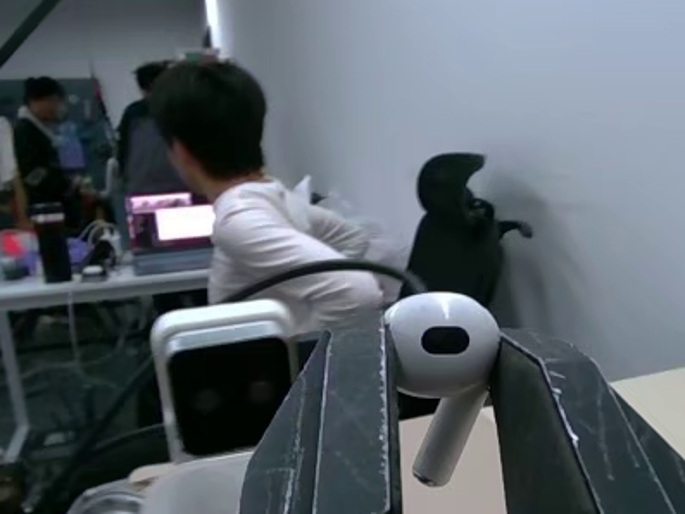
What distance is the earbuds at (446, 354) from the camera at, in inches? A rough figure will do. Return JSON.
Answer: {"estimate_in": 4}
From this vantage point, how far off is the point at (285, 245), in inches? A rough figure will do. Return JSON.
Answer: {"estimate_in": 43}
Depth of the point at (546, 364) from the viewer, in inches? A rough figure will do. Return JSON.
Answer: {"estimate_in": 3}
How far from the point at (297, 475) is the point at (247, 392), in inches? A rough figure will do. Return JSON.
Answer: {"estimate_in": 7}
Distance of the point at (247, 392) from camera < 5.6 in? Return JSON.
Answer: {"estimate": false}
